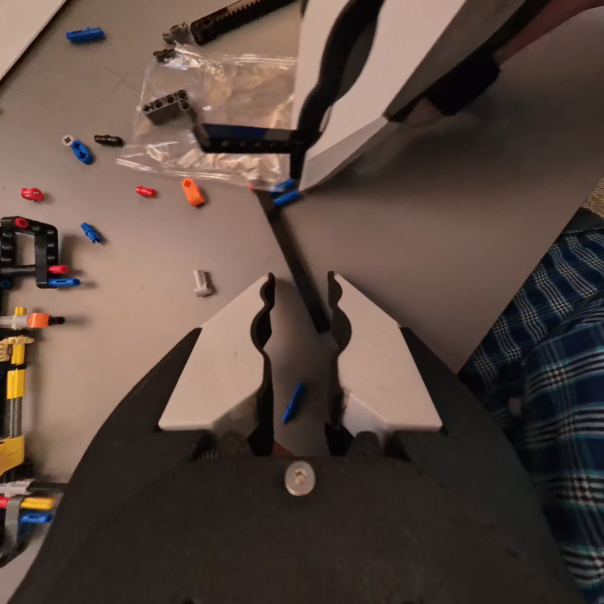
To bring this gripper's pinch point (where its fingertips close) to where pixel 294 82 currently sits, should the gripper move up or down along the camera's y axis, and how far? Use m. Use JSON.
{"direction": "up", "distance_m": 0.127}

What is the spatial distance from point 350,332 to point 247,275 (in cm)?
8.9

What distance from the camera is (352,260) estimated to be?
0.16 meters

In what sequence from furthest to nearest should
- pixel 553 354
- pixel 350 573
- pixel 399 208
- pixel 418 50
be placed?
pixel 399 208
pixel 553 354
pixel 418 50
pixel 350 573

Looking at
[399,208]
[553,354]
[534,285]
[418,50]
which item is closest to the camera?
[418,50]

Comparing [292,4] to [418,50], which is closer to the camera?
[418,50]

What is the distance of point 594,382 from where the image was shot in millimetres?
91

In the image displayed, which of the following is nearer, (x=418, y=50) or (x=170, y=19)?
(x=418, y=50)

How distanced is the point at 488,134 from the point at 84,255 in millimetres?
267

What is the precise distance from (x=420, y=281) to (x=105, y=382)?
20.4cm

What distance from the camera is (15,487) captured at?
14.5cm

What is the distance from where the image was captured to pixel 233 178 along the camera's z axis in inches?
6.43

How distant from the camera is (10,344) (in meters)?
0.15

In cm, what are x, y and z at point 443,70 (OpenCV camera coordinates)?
(4.7, -7.6, 8.4)

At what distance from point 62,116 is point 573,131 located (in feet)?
1.08

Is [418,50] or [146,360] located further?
[146,360]

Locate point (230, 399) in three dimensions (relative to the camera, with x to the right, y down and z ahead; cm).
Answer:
(-1.9, 2.6, 6.8)

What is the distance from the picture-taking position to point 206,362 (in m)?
0.08

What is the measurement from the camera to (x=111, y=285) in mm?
162

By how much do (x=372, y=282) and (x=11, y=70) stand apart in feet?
0.94

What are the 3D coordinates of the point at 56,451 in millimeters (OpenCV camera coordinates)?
(-151, 92, 156)

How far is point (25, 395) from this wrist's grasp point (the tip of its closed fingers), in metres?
0.19

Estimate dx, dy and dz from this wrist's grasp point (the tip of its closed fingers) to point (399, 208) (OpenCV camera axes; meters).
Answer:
(0.060, -0.042, 0.005)

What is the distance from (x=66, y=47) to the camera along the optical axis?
0.573ft

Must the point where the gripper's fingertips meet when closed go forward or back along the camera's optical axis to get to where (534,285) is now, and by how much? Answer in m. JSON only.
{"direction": "forward", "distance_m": 0.031}

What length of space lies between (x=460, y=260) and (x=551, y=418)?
88mm

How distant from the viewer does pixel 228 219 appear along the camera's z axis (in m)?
0.16
